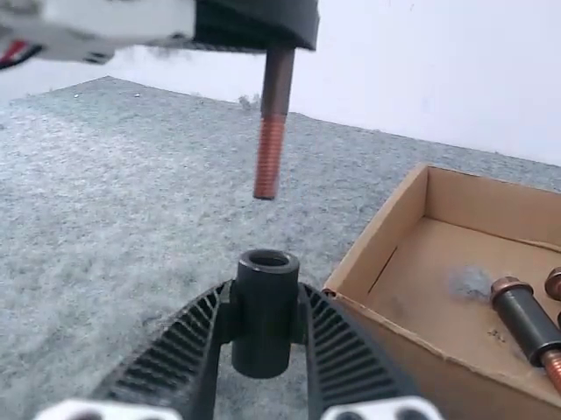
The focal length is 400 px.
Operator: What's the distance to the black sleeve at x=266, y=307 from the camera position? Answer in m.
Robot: 0.110 m
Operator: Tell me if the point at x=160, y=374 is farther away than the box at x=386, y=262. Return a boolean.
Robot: false
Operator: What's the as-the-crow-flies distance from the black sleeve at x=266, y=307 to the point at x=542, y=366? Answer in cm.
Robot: 13.8 cm
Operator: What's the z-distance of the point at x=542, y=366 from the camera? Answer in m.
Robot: 0.171 m
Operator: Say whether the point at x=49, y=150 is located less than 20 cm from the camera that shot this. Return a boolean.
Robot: false
